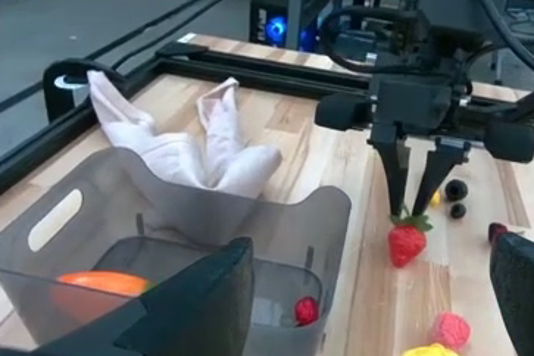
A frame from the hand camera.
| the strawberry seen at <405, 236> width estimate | 0.032m |
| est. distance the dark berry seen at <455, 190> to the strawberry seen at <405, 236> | 0.118m |
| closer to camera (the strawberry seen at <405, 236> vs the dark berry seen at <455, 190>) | the strawberry |
